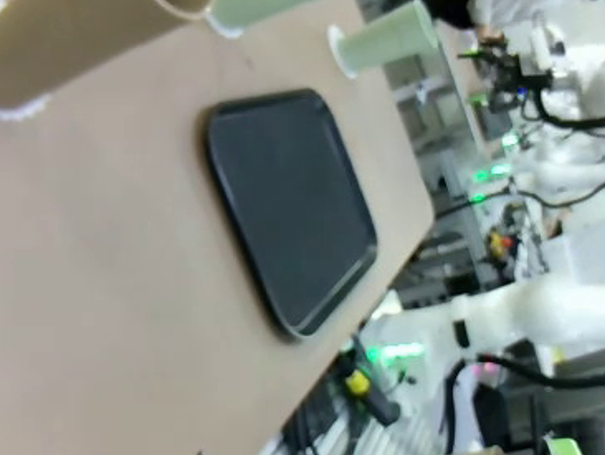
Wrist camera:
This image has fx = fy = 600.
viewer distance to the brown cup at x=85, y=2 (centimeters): 29.7
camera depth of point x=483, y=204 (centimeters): 250.2
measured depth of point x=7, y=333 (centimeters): 33.6
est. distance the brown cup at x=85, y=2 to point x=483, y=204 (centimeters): 237.7
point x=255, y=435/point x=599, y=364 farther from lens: point x=599, y=364
